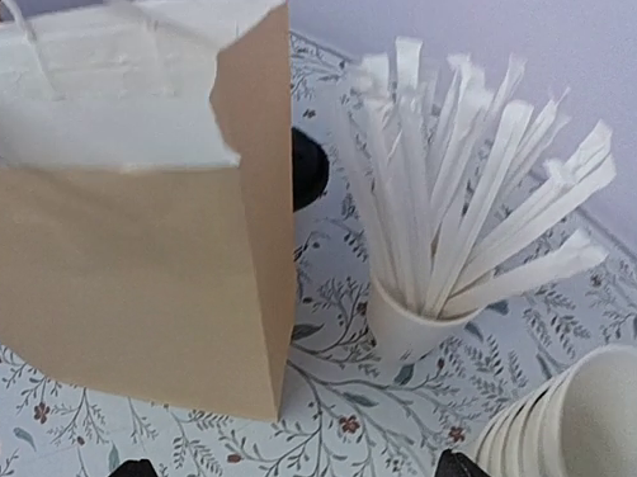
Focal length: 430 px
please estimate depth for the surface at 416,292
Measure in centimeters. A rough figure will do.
28 centimetres

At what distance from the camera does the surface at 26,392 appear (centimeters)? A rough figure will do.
31 centimetres

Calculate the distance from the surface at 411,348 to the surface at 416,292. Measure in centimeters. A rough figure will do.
5 centimetres

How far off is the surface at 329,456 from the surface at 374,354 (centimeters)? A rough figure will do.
10 centimetres

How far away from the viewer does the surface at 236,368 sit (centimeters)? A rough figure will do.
22 centimetres

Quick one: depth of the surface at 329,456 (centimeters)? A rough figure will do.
30 centimetres

